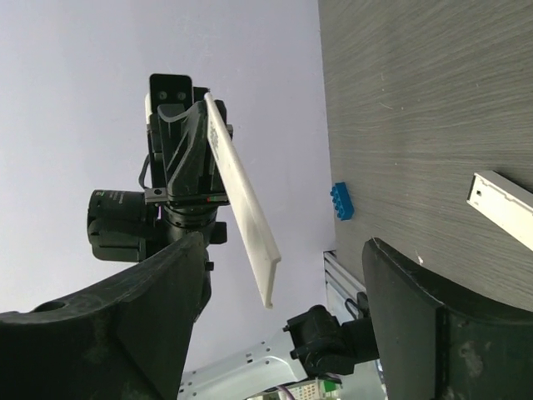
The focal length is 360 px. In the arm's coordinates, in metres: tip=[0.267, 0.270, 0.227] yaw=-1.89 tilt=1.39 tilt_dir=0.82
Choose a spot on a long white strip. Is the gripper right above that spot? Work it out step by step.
Long white strip: pixel (530, 218)
Where the gripper would land: (283, 241)
Error right in the picture ~ -0.057 m (measured parallel to the ground, though from here the point appears right of the landing spot)
Error up in the picture ~ -0.040 m (measured parallel to the ground, though from here the point appears above the landing spot)
Picture right, in the arm's axes = (cos(yaw), sin(yaw)) = (cos(-1.89), sin(-1.89)) = (-0.314, -0.949)
Picture up, in the arm's axes = (-sin(yaw), cos(yaw)) = (0.949, -0.314)
Move = error right * picture right + error up * picture up = -0.057 * (-0.314, -0.949) + (-0.040) * (0.949, -0.314) = (-0.020, 0.067) m
New position = tip + move = (0.267, 0.270) + (-0.020, 0.067) = (0.247, 0.337) m
Length of the move = sqrt((-0.020)**2 + 0.067**2) = 0.070 m
Lined up (within 0.02 m)? 0.070 >= 0.02, so no
